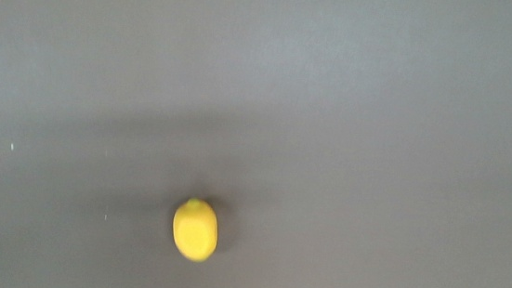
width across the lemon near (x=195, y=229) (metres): 0.064
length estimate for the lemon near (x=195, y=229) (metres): 0.090
